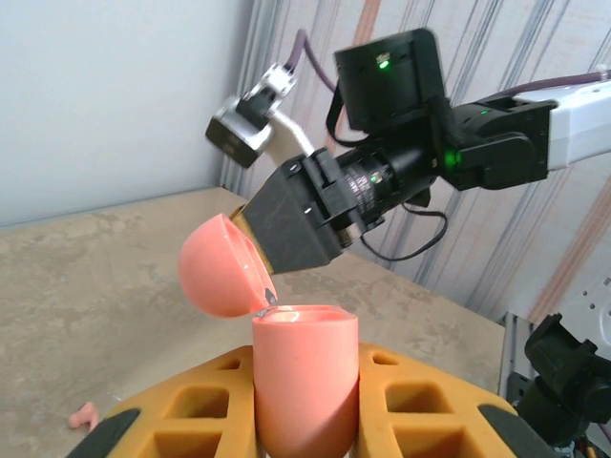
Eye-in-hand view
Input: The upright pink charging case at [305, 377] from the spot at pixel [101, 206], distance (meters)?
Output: 0.841
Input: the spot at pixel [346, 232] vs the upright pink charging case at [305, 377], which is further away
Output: spot at pixel [346, 232]
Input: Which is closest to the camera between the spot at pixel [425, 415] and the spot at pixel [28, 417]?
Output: spot at pixel [425, 415]
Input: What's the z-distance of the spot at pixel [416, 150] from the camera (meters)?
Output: 0.284
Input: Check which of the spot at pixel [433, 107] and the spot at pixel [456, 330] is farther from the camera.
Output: spot at pixel [456, 330]
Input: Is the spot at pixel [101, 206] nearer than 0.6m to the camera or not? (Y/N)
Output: N.
